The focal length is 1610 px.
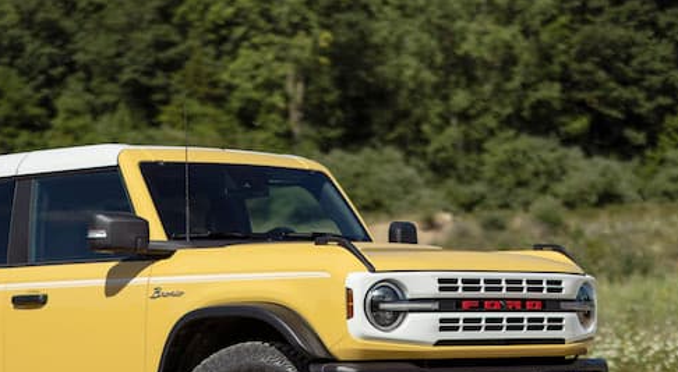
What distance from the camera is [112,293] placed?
9.17m

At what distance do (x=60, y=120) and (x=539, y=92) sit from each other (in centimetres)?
2100

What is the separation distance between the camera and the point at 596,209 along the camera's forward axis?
212 feet

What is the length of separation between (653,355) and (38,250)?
13461mm

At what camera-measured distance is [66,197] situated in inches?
383

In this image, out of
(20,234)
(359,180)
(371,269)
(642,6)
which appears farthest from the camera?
(642,6)

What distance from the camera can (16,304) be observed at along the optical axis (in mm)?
9599

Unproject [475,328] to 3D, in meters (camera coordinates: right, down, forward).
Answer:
(0.73, 0.76, 8.68)

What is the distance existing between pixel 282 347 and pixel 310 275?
0.49 m

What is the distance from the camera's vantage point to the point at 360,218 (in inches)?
420

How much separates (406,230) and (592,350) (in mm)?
11852

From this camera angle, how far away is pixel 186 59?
7396 centimetres

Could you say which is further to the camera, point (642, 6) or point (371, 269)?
point (642, 6)

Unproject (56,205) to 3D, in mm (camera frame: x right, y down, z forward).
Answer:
(-1723, 117, 9742)

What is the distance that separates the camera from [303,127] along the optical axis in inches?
2689

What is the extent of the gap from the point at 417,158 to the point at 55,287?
203 ft

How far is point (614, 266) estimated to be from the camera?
1629 inches

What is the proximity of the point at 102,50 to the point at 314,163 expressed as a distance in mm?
65478

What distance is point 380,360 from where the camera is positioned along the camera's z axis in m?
8.45

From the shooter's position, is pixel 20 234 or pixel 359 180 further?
pixel 359 180

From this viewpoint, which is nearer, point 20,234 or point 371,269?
point 371,269

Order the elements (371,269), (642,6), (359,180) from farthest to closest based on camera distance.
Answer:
(642,6) → (359,180) → (371,269)

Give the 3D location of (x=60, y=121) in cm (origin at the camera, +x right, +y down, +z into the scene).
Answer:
(-1221, -283, 7017)
